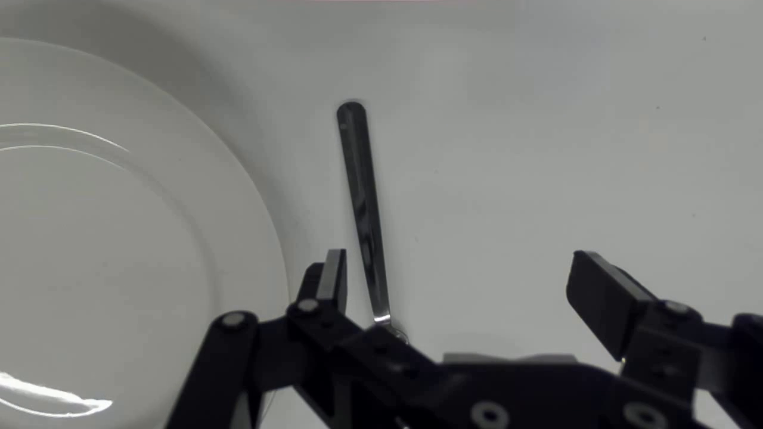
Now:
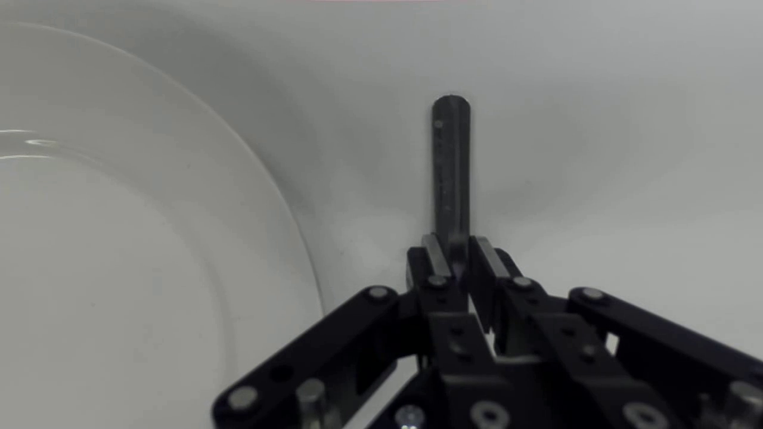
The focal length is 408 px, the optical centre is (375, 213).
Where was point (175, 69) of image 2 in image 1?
[158, 72]
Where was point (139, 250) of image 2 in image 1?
[137, 219]
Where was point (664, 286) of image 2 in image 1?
[527, 245]
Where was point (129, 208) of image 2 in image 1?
[127, 186]
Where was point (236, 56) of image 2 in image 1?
[209, 64]
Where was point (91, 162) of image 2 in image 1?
[93, 150]
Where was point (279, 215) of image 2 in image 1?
[248, 195]
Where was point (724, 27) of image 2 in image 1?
[579, 58]
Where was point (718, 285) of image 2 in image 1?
[563, 244]
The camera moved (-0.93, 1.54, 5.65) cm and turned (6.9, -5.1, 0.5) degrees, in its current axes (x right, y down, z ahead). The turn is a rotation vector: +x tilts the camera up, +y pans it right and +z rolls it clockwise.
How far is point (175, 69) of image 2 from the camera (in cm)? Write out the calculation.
Match in image 1: (158, 72)
Lens distortion: small
With the camera's turn undone = (158, 72) rotated by (-6.9, 5.1, -0.5) degrees = (208, 131)
Parallax in y = 131 - 69 = 62 px
Pixels from centre = 131 - 213 = -82 px
Depth = (focal length * move down - pixels from centre * move ahead) / parallax = (408 * 1.54 - (-82) * 5.65) / 62 = (628.32 - (-463.3)) / 62 = 1091.62 / 62 = 17.6 cm
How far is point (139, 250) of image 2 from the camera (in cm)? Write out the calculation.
Match in image 1: (137, 219)
Lens distortion: small
With the camera's turn undone = (137, 219) rotated by (-6.9, 5.1, -0.5) degrees = (182, 269)
Parallax in x = 182 - 139 = 43 px
Pixels from centre = 182 - 375 = -193 px
Depth = (focal length * move right - pixels from centre * move ahead) / parallax = (408 * (-0.93) - (-193) * 5.65) / 43 = (-379.44 - (-1090.45)) / 43 = 711.01 / 43 = 16.5 cm
